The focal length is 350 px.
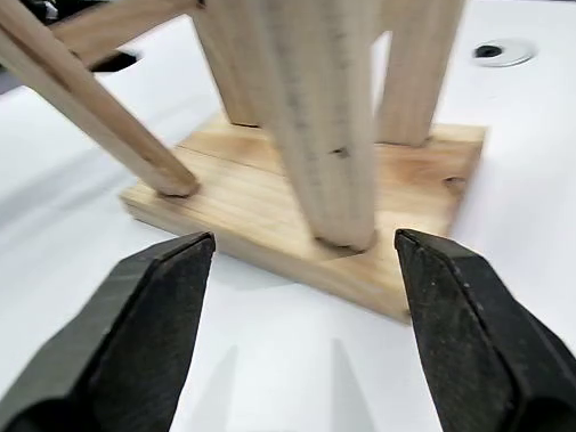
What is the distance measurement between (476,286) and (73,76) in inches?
7.86

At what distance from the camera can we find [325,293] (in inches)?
7.79

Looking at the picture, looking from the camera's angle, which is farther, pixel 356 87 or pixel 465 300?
pixel 356 87

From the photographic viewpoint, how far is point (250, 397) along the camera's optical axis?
6.69 inches

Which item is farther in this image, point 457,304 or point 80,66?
point 80,66

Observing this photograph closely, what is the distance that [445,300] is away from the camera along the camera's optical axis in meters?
0.071

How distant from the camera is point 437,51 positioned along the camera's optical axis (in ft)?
0.620

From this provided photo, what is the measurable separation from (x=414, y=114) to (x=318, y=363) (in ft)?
0.520

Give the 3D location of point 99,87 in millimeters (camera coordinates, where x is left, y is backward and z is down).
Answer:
(101, -188, -69)

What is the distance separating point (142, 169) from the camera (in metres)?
0.227

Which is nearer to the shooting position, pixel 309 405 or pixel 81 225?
pixel 309 405

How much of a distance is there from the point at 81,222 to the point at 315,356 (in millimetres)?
249

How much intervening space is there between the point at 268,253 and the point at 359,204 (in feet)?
0.238

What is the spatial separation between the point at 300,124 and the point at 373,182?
46mm

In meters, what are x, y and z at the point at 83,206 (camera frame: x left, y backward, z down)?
(0.192, -0.328, -0.008)

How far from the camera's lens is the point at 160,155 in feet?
0.732

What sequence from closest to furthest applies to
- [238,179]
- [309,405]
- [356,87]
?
[356,87] < [309,405] < [238,179]

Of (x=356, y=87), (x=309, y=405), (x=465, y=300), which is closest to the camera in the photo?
(x=465, y=300)

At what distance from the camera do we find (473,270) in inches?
2.68

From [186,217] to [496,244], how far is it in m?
0.192

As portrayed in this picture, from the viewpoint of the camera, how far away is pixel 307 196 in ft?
0.514

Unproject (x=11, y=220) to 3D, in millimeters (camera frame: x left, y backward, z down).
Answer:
(271, -344, 5)

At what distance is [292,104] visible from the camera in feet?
0.384
